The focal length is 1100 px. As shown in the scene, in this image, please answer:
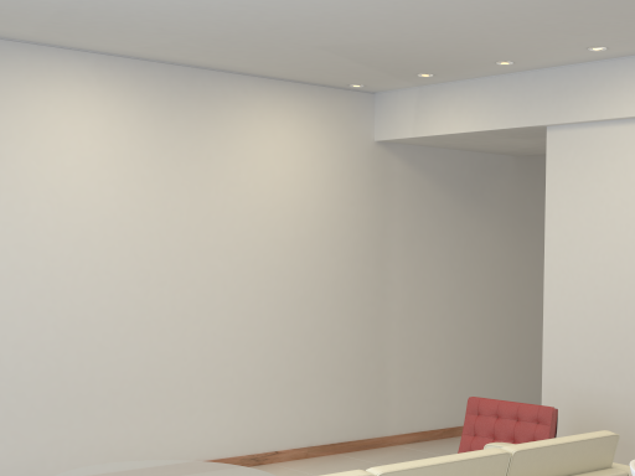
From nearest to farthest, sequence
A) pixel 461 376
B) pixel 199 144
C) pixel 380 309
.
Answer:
pixel 199 144, pixel 380 309, pixel 461 376

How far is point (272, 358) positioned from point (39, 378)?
2.01 meters

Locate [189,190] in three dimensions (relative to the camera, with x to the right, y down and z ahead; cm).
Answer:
(-99, -37, 866)

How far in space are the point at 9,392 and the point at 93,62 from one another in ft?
7.97

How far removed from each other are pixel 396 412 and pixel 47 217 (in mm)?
3745

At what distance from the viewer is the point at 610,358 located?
25.7ft

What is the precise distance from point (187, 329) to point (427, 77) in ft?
9.10

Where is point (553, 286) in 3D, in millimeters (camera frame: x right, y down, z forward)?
(1804, 373, 8266)

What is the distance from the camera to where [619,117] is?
25.3ft

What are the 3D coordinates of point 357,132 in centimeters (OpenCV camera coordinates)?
(36, -93, 971)

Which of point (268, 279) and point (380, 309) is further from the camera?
point (380, 309)

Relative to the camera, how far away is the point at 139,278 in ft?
27.6

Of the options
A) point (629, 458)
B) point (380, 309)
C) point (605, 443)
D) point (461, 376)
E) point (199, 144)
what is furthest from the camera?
point (461, 376)

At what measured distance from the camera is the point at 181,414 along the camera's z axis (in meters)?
8.63

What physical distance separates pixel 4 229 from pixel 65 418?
1417 mm

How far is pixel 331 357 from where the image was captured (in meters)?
9.54

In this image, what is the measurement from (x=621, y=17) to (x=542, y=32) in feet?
2.09

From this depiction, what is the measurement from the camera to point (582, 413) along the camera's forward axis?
8.03 metres

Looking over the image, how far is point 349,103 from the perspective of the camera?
9.65 m

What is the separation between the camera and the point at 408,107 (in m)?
9.48

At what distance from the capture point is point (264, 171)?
9.10 metres

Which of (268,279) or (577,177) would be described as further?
(268,279)

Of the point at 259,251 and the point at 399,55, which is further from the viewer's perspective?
the point at 259,251
